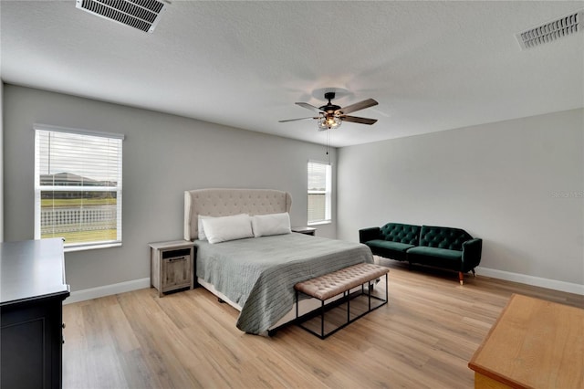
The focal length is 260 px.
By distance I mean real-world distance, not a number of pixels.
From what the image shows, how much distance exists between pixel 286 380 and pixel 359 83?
2860 mm

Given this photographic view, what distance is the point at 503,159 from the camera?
14.5ft

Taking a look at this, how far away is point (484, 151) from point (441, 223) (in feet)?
4.88

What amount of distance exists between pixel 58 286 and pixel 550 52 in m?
3.83

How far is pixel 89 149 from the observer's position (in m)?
3.50

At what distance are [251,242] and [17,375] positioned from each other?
2.96m

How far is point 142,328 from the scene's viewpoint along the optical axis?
2.76 metres

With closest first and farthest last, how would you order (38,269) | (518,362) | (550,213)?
(518,362)
(38,269)
(550,213)

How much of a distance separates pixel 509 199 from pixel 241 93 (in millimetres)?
4545

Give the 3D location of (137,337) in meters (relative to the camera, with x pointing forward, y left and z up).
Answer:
(2.59, 1.51, -1.40)

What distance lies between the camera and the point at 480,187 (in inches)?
183

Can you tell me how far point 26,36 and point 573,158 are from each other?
641 cm

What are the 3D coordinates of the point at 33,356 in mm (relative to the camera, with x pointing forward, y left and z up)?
(1122, 1096, -687)

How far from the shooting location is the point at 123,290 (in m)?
3.70

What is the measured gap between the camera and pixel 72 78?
2.85m

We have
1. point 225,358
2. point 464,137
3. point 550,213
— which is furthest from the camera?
point 464,137

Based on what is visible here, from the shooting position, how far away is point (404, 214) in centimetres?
566

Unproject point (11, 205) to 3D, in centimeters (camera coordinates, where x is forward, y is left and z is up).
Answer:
(300, 318, -13)

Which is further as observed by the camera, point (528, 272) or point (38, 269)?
point (528, 272)

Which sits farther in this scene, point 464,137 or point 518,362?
point 464,137

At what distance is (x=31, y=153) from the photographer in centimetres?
311

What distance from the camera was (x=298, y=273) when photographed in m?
2.90

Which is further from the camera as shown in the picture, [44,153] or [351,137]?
[351,137]
